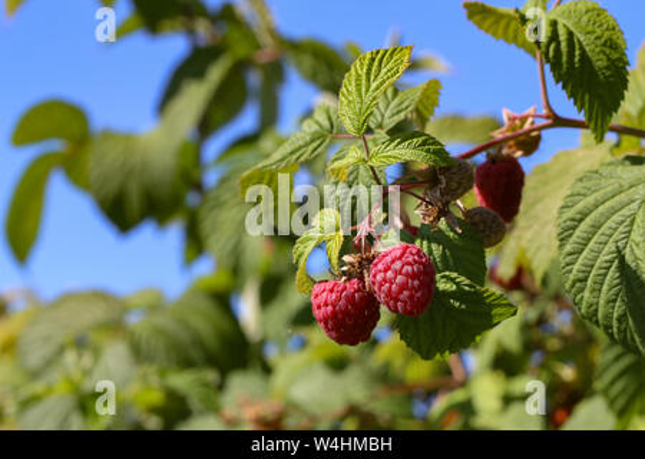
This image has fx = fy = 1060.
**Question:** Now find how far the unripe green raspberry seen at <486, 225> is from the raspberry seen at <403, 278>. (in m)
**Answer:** My estimate is 0.048 m.

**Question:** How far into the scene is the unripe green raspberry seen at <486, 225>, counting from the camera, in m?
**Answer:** 0.329 m.

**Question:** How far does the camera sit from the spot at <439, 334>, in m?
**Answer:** Maybe 0.319 m.

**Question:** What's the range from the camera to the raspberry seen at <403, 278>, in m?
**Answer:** Around 0.294 m.

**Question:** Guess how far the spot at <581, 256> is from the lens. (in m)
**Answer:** Roughly 0.342 m.

